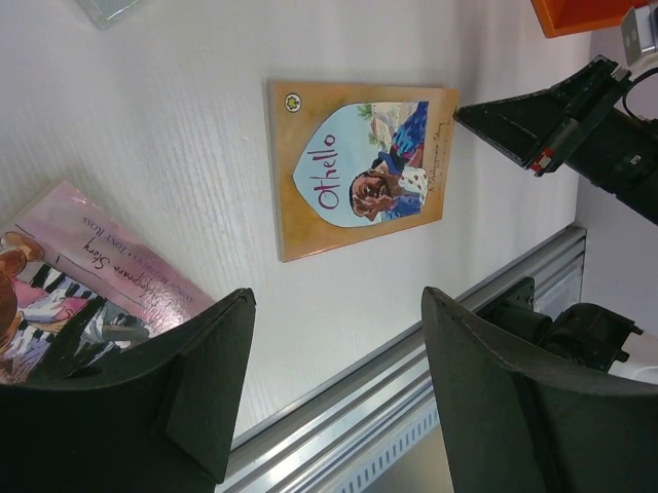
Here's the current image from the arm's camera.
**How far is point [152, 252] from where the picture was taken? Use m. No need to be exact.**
I'd say 0.23 m.

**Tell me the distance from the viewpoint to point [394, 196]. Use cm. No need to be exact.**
The camera is 37 cm from point [394, 196].

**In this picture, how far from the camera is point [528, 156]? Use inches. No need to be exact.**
That's 14 in.

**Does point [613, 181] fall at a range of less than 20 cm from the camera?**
no

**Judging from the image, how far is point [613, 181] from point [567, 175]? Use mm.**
Roughly 317 mm in a straight line.

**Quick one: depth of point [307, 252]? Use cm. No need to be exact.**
Roughly 32 cm from the viewpoint.

